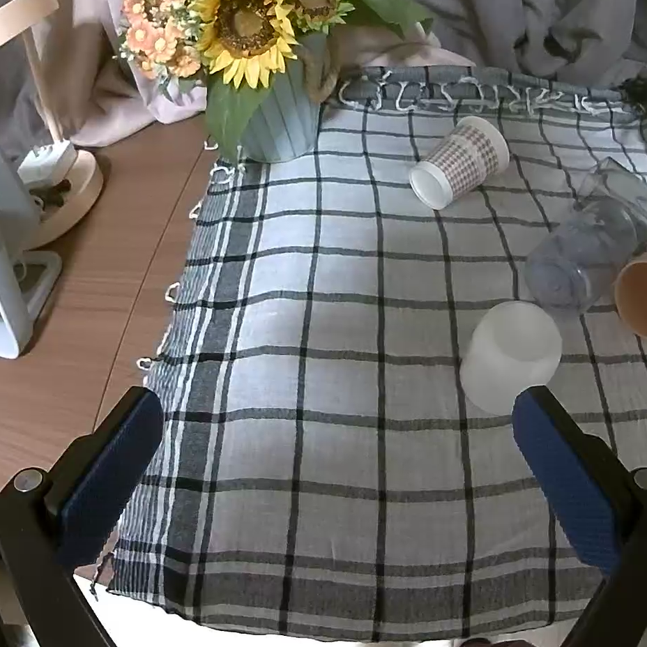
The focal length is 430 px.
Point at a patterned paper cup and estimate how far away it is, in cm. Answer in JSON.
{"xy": [475, 152], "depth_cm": 40.7}
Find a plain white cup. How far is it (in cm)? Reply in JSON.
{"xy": [514, 353], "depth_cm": 25.6}
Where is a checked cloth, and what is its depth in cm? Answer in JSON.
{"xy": [325, 485], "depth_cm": 27.0}
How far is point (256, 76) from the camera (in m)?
0.332
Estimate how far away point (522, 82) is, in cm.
54.1
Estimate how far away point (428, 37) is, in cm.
56.7
